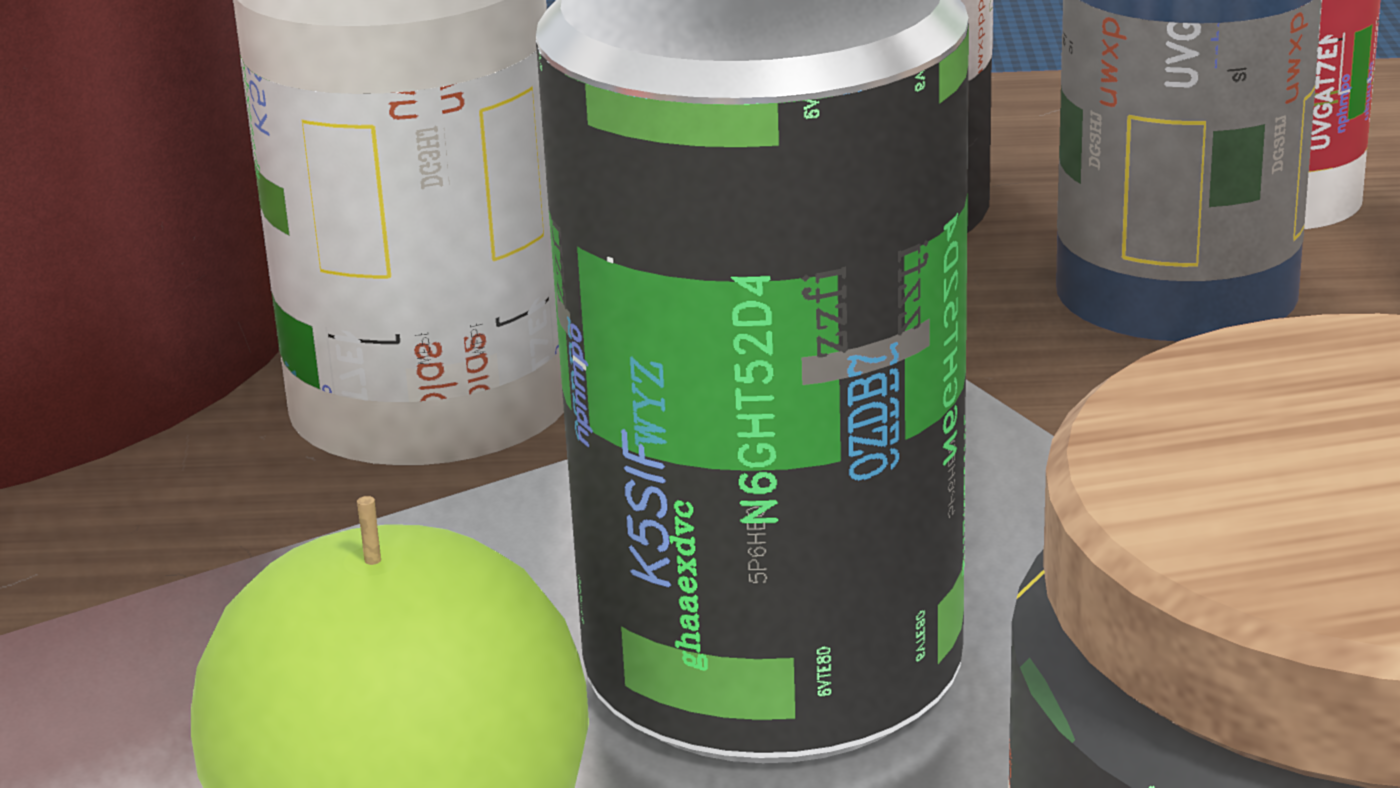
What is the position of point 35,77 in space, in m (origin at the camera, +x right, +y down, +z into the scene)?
(-0.130, -0.062, 0.489)

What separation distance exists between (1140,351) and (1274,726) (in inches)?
13.44

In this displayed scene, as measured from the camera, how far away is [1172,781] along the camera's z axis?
228mm

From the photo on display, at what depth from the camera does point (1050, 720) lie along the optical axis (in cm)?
24.0

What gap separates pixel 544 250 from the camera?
0.520 meters

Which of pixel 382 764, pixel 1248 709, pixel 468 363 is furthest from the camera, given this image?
pixel 468 363

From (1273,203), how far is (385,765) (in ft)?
0.913

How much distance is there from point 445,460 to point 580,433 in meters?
0.130

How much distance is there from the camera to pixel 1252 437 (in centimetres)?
24.7

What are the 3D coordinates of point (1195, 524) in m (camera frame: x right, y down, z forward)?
(0.046, 0.012, 0.233)

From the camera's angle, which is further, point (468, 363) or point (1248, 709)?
point (468, 363)

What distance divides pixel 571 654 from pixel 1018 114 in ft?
1.146

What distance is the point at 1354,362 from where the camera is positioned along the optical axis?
0.260 meters

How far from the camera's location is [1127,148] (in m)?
0.543

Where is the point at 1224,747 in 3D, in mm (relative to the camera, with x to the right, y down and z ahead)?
(48, 32, 226)

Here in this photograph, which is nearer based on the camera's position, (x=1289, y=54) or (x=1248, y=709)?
(x=1248, y=709)

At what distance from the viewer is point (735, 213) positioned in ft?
1.184

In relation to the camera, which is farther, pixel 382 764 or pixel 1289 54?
pixel 1289 54

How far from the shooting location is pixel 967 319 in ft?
1.882

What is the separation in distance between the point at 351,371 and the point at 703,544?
0.489ft

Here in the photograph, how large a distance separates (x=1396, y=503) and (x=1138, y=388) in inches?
1.27

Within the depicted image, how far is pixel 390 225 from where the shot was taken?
0.498 meters

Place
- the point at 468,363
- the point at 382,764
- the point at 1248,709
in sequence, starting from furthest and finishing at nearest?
the point at 468,363 → the point at 382,764 → the point at 1248,709
